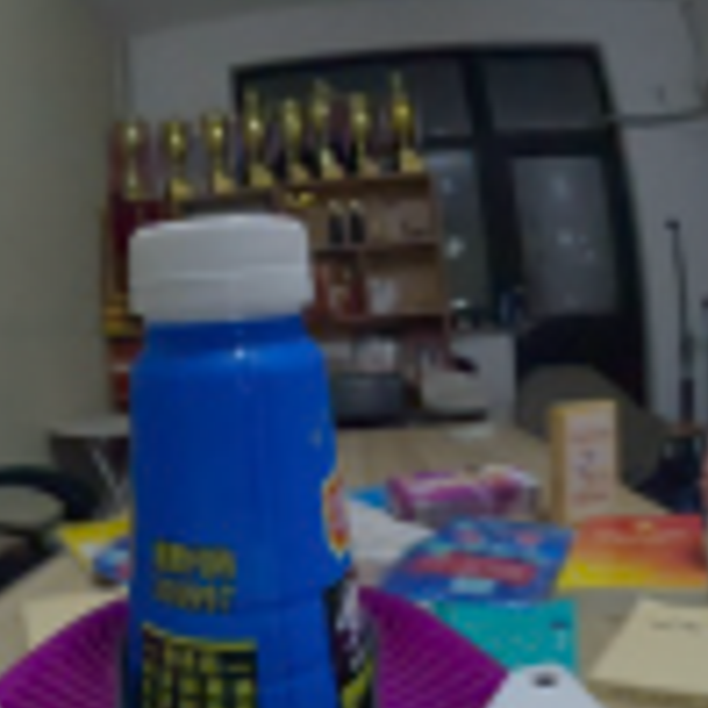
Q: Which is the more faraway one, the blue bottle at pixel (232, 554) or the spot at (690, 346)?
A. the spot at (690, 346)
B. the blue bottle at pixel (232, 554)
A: A
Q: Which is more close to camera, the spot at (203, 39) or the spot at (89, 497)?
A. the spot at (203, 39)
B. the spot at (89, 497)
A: B
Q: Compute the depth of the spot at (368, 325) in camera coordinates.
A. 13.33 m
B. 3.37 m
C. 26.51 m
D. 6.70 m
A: B
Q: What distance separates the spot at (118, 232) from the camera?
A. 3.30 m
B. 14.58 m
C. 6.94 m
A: A
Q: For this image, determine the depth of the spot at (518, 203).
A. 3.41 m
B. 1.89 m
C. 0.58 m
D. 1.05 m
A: A
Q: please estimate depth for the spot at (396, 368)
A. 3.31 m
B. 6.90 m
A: A
